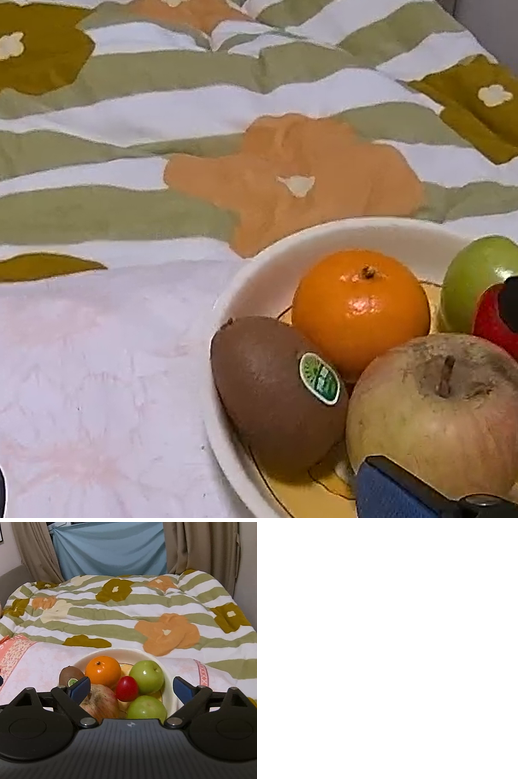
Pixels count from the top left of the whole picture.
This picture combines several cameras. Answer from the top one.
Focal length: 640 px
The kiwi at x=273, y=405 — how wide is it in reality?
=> 43 mm
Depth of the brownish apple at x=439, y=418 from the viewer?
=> 196 mm
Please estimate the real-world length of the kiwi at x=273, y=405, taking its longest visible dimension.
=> 65 mm
